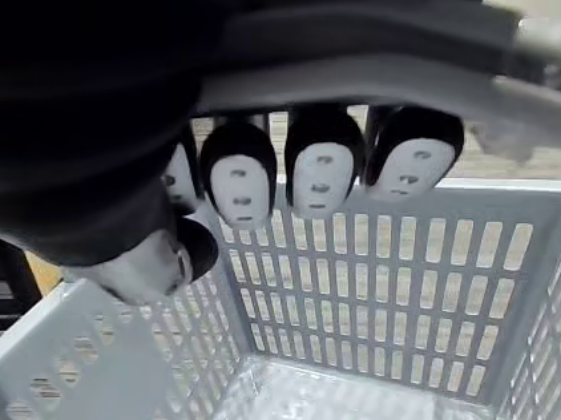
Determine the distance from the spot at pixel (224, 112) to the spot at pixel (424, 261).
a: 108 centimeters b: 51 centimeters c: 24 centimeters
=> c
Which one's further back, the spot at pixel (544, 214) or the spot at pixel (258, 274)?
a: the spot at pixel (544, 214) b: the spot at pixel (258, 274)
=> b
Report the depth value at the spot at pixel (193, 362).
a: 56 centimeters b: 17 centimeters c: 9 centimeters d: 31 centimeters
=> d
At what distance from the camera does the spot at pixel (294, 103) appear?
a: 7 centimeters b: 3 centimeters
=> a
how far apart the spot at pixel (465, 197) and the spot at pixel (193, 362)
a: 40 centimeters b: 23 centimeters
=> b
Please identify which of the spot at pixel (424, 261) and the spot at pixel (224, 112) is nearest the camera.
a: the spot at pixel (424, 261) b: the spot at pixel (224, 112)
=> b
